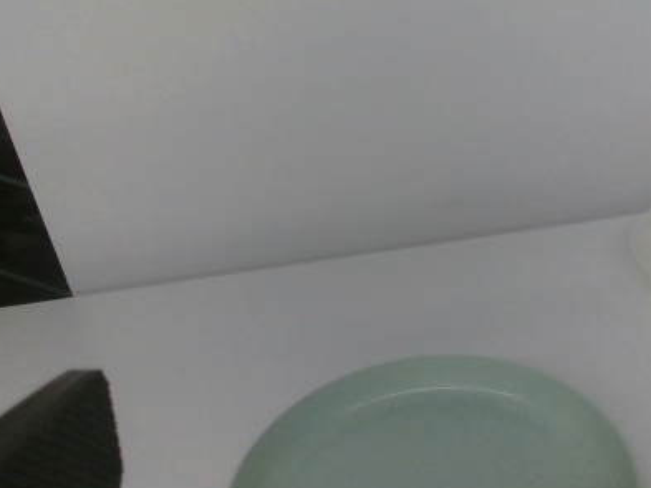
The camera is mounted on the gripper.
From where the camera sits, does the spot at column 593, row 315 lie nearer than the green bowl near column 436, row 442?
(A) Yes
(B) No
(B) No

